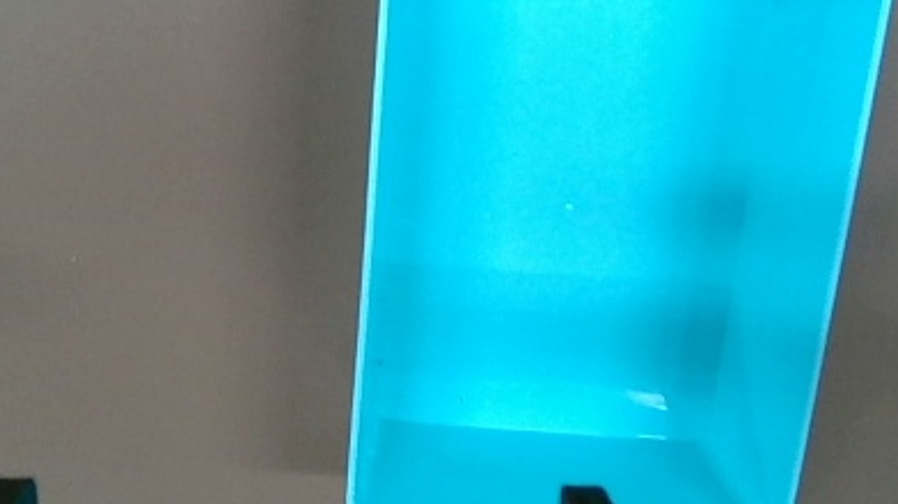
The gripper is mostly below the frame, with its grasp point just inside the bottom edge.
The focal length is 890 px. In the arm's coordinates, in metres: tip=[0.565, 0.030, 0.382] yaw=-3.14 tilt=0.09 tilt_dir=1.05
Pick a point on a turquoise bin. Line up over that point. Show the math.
Turquoise bin: pixel (621, 117)
Spot straight below the gripper: (363, 185)
Offset right in the image ≈ 0.151 m
Offset up in the image ≈ 0.022 m
Image right, in the arm's axes = (cos(yaw), sin(yaw)) = (cos(-3.14), sin(-3.14)) = (-1.000, -0.002)
Image up, in the arm's axes = (-sin(yaw), cos(yaw)) = (0.002, -1.000)
Move = offset right × image right + offset up × image up = 0.151 × (-1.000, -0.002) + 0.022 × (0.002, -1.000) = (-0.151, -0.022) m
Goal = tip + move = (0.565, 0.030) + (-0.151, -0.022) = (0.414, 0.008) m
Length of the move = √((-0.151)² + (-0.022)²) = 0.153 m
Already lined up (within 0.02 m)? 0.153 ≥ 0.02, so no
